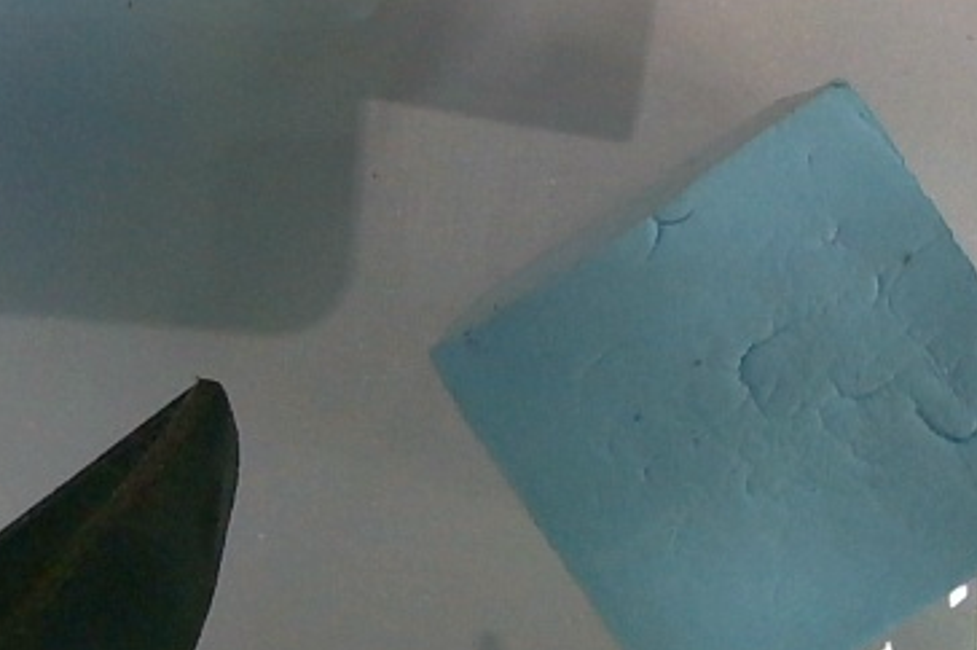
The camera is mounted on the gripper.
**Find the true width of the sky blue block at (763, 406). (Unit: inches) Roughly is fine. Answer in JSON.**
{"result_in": 2}

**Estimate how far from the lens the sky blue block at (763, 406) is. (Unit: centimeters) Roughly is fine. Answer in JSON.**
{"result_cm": 13}

